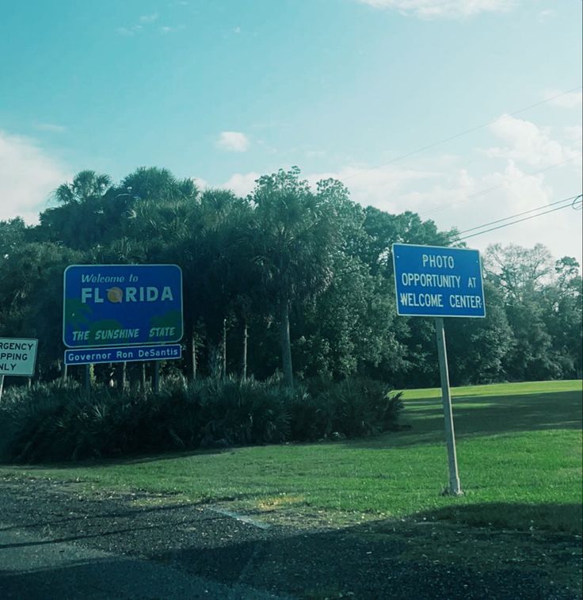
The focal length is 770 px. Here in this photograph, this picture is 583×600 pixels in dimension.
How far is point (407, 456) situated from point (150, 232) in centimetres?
1215

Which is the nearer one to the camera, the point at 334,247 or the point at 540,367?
the point at 334,247

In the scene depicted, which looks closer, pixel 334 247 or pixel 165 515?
pixel 165 515

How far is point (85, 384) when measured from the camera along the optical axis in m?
21.9

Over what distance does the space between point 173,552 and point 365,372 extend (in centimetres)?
3904

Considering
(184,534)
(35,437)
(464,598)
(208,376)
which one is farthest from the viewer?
(208,376)

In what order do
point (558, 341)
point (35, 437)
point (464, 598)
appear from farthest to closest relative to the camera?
point (558, 341) > point (35, 437) > point (464, 598)

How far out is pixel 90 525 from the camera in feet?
30.2

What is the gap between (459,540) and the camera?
795cm

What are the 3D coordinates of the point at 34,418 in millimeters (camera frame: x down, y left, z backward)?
(3037, 6570, -19641)

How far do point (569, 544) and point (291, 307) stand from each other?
890 inches

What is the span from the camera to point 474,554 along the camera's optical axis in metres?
7.38

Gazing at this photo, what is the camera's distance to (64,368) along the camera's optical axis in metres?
24.2

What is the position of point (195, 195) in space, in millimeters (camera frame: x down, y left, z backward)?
(-3693, 3399, -27141)

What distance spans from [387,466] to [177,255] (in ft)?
41.9

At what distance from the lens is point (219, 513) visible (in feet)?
32.7

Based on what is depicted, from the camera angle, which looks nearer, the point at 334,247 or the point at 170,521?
the point at 170,521

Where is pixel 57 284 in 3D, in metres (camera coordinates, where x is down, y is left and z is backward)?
(-0.39, 6.06, -19.91)

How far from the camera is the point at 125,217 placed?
2286cm

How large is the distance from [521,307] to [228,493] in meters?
51.3

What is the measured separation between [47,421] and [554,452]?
12.2 metres

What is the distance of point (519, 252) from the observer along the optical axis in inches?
2484

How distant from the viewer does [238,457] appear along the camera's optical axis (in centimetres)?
1766
